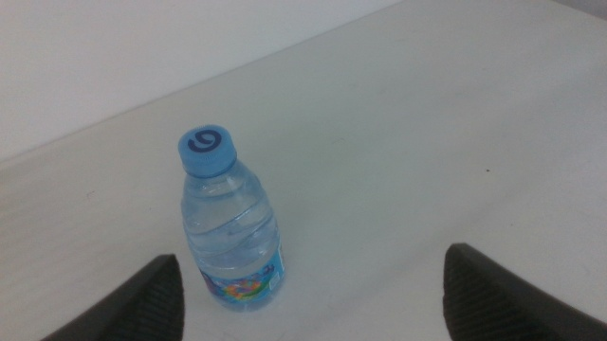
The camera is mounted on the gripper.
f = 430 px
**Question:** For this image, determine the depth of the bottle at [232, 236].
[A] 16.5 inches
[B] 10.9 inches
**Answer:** [B]

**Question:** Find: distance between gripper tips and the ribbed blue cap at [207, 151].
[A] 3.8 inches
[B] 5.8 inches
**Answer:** [B]

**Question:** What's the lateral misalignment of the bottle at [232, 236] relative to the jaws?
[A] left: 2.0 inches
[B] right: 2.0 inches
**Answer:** [A]

